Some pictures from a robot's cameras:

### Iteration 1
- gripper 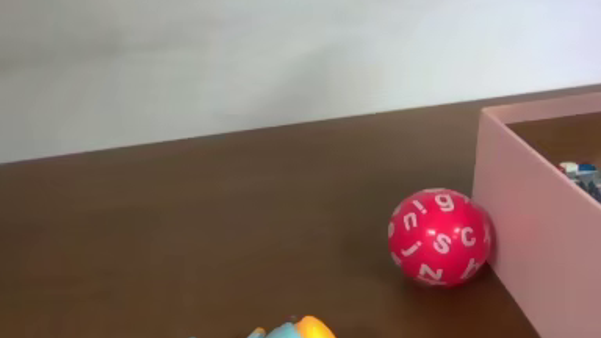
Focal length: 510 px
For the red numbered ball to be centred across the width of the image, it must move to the left.

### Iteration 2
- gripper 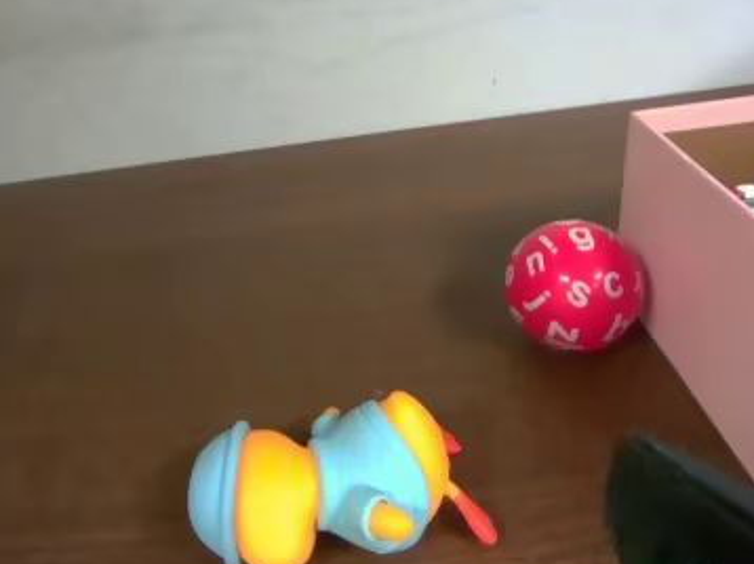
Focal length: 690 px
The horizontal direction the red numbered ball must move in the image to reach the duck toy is left.
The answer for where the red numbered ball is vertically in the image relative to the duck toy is up.

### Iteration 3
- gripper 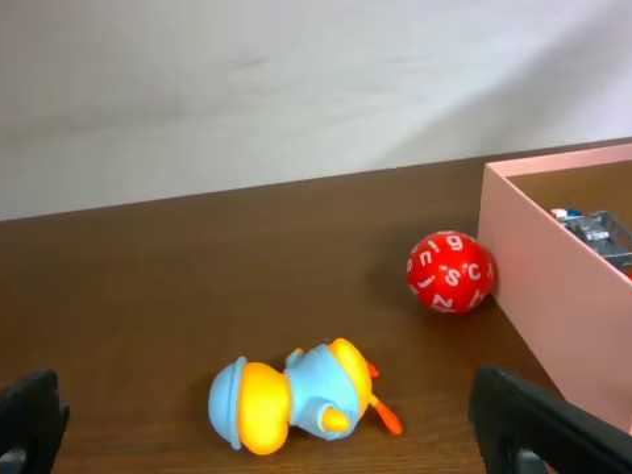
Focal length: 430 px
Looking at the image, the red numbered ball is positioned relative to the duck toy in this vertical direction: up.
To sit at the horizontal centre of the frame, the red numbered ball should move left.
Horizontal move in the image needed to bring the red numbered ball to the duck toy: left.
